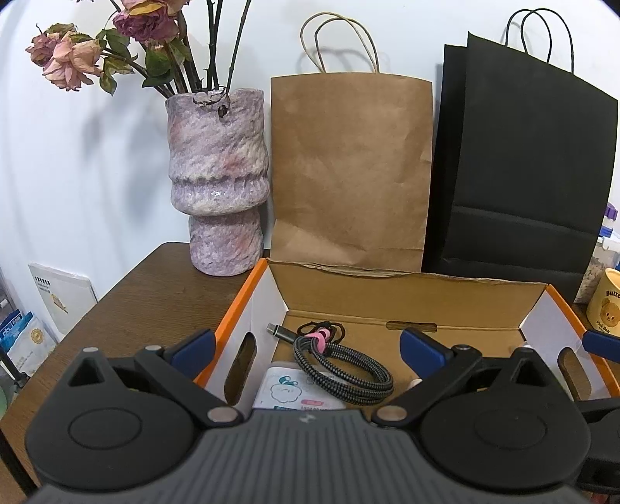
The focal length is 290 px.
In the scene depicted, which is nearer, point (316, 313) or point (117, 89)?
point (316, 313)

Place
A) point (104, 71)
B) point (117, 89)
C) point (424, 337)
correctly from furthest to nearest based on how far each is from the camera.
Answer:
point (117, 89) → point (104, 71) → point (424, 337)

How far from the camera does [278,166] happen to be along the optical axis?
1.204 ft

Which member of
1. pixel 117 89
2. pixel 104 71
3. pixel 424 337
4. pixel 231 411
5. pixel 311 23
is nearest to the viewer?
pixel 231 411

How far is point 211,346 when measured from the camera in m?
0.13

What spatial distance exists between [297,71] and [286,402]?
394 millimetres

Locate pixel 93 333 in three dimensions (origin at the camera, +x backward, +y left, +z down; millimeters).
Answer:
(-269, 259, 90)

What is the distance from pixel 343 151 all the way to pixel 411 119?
3.68 inches

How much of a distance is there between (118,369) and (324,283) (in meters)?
0.23

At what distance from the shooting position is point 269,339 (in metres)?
0.26

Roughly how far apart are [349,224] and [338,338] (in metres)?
0.15

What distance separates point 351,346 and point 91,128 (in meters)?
0.62

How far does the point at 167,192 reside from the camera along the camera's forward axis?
1.524ft

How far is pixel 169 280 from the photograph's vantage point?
37.5 centimetres

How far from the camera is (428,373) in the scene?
104 millimetres

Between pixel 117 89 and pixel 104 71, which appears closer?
pixel 104 71

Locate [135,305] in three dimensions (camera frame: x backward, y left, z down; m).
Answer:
(-0.323, 0.224, 0.060)

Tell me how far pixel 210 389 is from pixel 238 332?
5.7 cm

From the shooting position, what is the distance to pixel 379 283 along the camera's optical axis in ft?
0.94

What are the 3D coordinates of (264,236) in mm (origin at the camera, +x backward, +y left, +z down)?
(-431, 67, -34)

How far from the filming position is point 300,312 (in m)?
0.31

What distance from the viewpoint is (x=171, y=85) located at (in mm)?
284

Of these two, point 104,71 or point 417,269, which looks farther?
point 417,269
